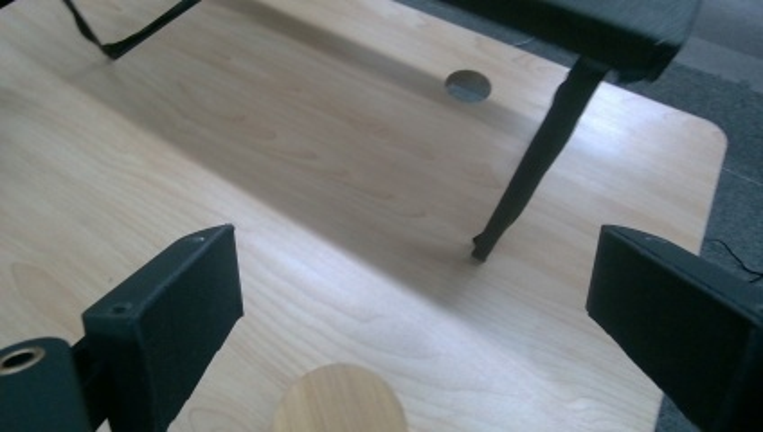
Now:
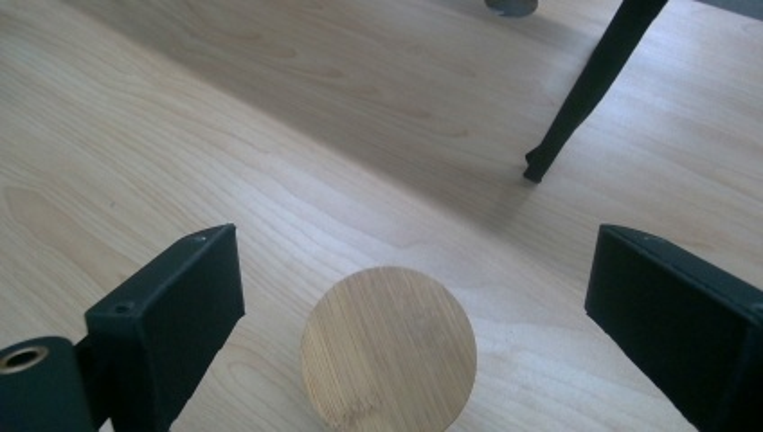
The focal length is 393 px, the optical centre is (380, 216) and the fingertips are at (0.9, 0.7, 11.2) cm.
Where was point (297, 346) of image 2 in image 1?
[270, 413]
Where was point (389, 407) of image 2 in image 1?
out of view
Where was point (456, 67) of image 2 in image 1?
[417, 150]
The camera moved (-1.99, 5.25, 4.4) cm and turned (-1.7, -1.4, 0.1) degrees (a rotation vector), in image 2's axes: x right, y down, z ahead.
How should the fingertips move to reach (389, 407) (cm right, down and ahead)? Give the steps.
Same point in image 1: out of view, so can't triangulate
Depth ≈ 14.8 cm
Right of the camera = (x - centre x) × depth / focal length = (389 - 380) × 14.8 / 393 = 0.3 cm
Down from the camera = (y - centre y) × depth / focal length = (407 - 216) × 14.8 / 393 = 7.2 cm
From the fingertips = (right, down, depth) - fingertips = (0.3, 7.2, 14.8) - (0.9, 0.7, 11.2) = (-0.6, 6.5, 3.6) cm
Would the fingertips close on that exact spot? no
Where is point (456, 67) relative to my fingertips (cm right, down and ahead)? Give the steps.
Same point in image 1: (417, 150)
Lens distortion: small
With the camera's turn undone = (417, 150) rotated by (1.7, 1.4, -0.1) degrees = (427, 138)
Parallax in y = 138 - 67 = 71 px
Pixels from centre = 138 - 216 = -78 px
Depth = (focal length × move down - pixels from centre × move ahead) / parallax = (393 × 5.25 - (-78) × 4.4) / 71 = (2063.25 - (-343.2)) / 71 = 2406.45 / 71 = 33.9 cm
Right of the camera = (x - centre x) × depth / focal length = (456 - 380) × 33.9 / 393 = 6.6 cm
Down from the camera = (y - centre y) × depth / focal length = (67 - 216) × 33.9 / 393 = -12.9 cm
From the fingertips = (right, down, depth) - fingertips = (6.6, -12.9, 33.9) - (0.9, 0.7, 11.2) = (5.7, -13.6, 22.7) cm
Would the fingertips close on that exact spot? no
